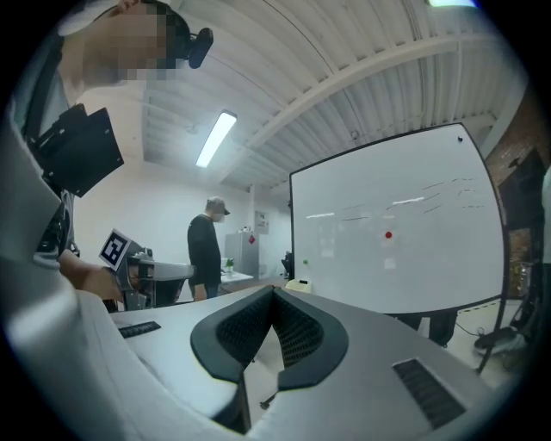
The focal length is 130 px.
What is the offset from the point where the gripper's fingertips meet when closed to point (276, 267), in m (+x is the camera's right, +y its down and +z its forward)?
(0.092, 1.383, 3.684)

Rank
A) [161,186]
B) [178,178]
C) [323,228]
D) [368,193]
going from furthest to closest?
1. [178,178]
2. [161,186]
3. [323,228]
4. [368,193]

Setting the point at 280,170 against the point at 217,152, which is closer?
the point at 217,152

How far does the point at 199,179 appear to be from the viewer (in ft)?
9.12

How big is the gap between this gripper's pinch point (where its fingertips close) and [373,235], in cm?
67.7

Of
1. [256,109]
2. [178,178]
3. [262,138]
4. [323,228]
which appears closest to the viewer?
[323,228]

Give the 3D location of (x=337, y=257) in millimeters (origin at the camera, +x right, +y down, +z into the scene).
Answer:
(347, 209, 659)

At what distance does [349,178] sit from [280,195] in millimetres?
3763

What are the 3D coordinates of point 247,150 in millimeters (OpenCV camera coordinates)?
(-473, -1246, 2139)

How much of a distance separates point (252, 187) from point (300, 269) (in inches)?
128.45

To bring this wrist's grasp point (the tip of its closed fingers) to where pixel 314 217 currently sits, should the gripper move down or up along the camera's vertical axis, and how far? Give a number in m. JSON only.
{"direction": "up", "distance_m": 0.068}

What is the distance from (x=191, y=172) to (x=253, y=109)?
2045 mm

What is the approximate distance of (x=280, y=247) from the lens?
4.01 meters

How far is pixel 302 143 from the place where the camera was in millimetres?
2193

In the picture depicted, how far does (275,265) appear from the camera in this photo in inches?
147.76

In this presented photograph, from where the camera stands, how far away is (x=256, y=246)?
2.90m

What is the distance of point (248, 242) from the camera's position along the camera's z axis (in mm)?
2734

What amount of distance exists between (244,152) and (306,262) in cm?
222.5

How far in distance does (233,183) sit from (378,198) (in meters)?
3.47

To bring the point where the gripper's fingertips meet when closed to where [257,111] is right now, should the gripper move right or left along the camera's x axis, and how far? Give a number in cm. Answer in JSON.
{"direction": "left", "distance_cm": 22.8}

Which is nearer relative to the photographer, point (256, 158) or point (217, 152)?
point (217, 152)

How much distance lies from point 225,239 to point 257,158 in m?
1.95

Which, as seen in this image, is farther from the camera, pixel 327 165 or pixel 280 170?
pixel 280 170

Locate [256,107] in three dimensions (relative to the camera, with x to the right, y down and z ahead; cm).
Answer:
(-25.3, -160.2, 149.7)

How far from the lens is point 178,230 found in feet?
7.58

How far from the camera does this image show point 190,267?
0.691 feet

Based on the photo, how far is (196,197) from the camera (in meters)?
2.69
